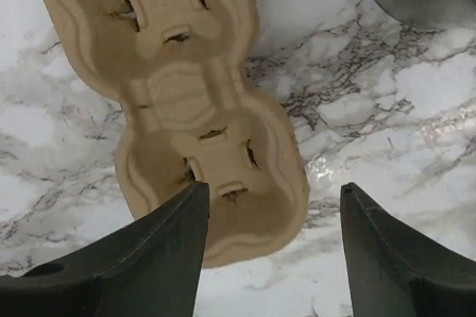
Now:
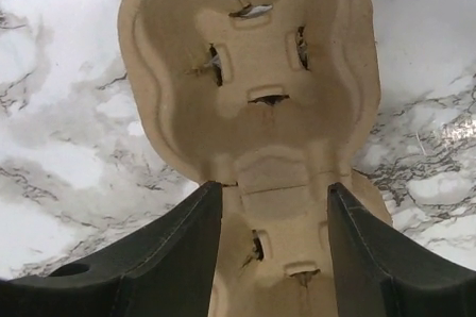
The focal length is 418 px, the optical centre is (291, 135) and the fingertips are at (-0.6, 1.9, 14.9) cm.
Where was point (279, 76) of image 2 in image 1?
[185, 17]
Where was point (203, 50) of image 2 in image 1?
[118, 1]
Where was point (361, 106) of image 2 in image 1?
[239, 19]
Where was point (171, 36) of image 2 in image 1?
out of view
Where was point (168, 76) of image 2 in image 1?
[83, 13]
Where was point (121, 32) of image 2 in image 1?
out of view
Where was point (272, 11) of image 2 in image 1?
out of view
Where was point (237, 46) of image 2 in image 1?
out of view
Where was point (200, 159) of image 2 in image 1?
[119, 83]
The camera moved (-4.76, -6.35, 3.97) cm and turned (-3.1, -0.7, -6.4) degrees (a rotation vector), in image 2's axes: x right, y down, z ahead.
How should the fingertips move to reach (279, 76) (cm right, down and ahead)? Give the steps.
Same point in image 1: (185, 17)
Lens distortion: small
Without the rotation = (185, 17) rotated by (3.1, 0.7, 6.4) degrees = (204, -18)
Parallax in y = -18 - 76 = -94 px
Pixels from centre = -18 - 135 = -153 px
Depth = (focal length * move down - pixels from centre * move ahead) / parallax = (418 * (-6.35) - (-153) * 3.97) / (-94) = (-2654.3 - (-607.41)) / (-94) = -2046.89 / (-94) = 21.8 cm
Right of the camera = (x - centre x) * depth / focal length = (279 - 291) * 21.8 / 418 = -0.6 cm
Down from the camera = (y - centre y) * depth / focal length = (76 - 135) * 21.8 / 418 = -3.1 cm
Offset = (right, down, depth) - fingertips = (-0.6, -3.1, 21.8) - (-0.6, 1.9, 14.9) = (0.0, -5.0, 6.9) cm
If I closed now, would that point be between the fingertips? no
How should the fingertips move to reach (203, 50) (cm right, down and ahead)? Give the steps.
Same point in image 1: (118, 1)
Lens distortion: small
Without the rotation = (118, 1) rotated by (3.1, 0.7, 6.4) degrees = (138, -42)
Parallax in y = -42 - 50 = -92 px
Pixels from centre = -42 - 135 = -177 px
Depth = (focal length * move down - pixels from centre * move ahead) / parallax = (418 * (-6.35) - (-177) * 3.97) / (-92) = (-2654.3 - (-702.69)) / (-92) = -1951.61 / (-92) = 21.2 cm
Right of the camera = (x - centre x) * depth / focal length = (203 - 291) * 21.2 / 418 = -4.5 cm
Down from the camera = (y - centre y) * depth / focal length = (50 - 135) * 21.2 / 418 = -4.3 cm
Offset = (right, down, depth) - fingertips = (-4.5, -4.3, 21.2) - (-0.6, 1.9, 14.9) = (-3.9, -6.2, 6.3) cm
If I closed now, would that point be between the fingertips? no
